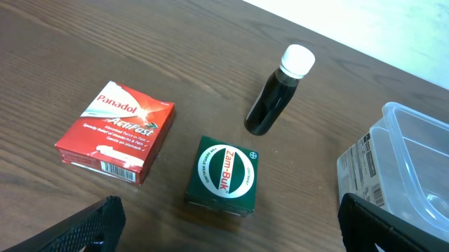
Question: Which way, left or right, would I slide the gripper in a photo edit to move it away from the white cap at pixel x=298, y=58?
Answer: left

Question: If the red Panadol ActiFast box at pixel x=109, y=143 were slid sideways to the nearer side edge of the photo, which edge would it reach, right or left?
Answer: left

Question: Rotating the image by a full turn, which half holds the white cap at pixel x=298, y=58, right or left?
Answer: right

